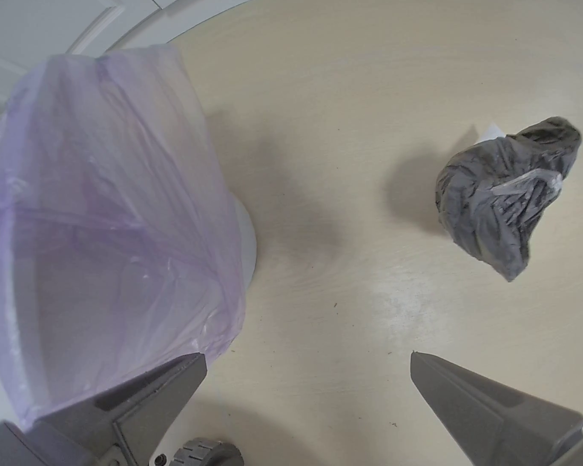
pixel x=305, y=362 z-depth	246 mm
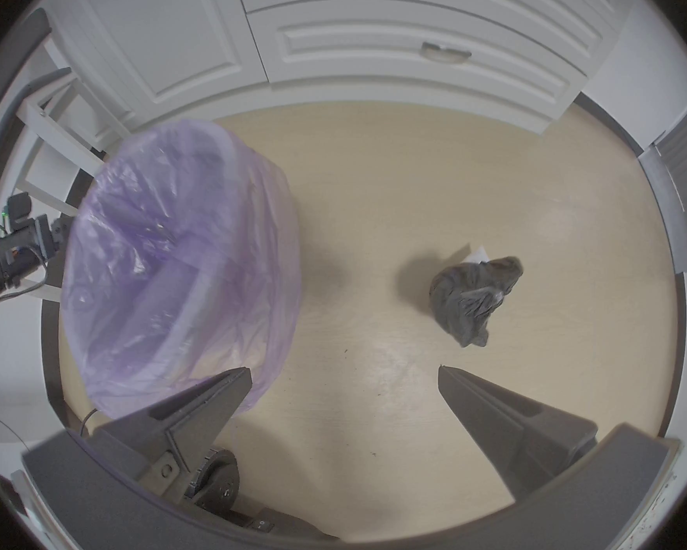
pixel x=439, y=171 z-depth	366 mm
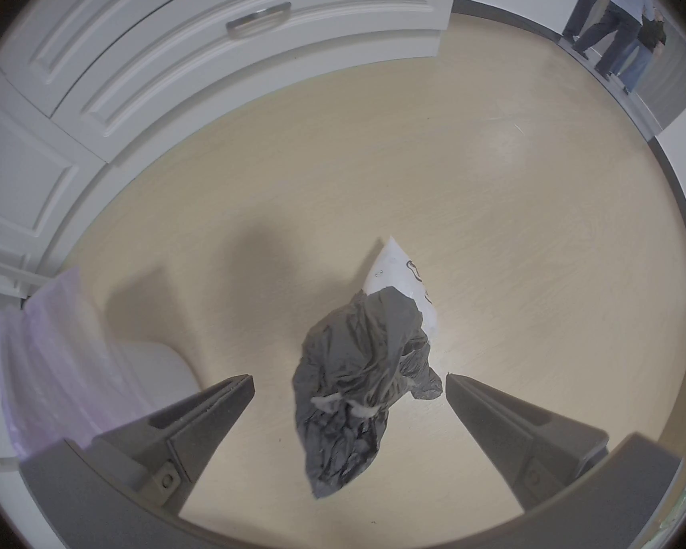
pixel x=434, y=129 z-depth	289 mm
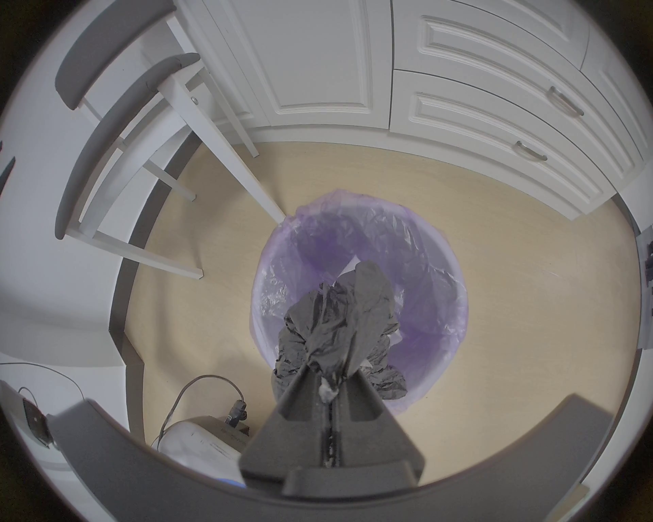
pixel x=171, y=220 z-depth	622 mm
